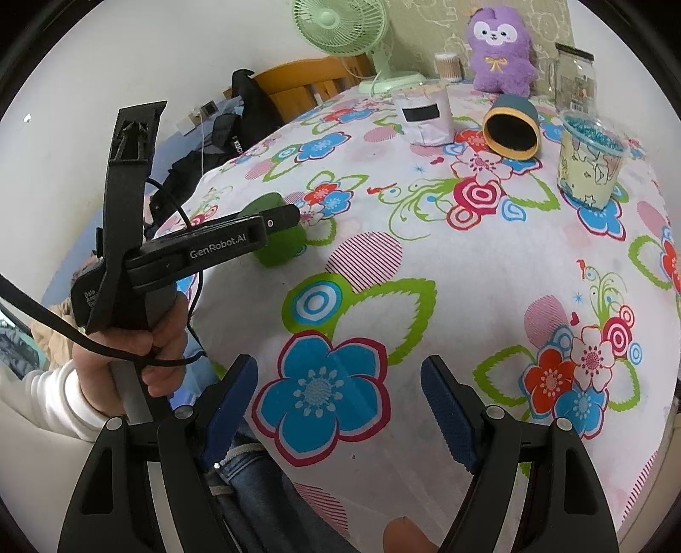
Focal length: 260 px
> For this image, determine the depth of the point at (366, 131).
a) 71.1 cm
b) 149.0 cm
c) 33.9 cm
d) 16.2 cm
c
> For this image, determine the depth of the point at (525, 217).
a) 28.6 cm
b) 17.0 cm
b
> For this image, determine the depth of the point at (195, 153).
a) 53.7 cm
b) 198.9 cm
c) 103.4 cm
c
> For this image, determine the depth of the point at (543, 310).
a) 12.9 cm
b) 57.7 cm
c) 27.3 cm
a
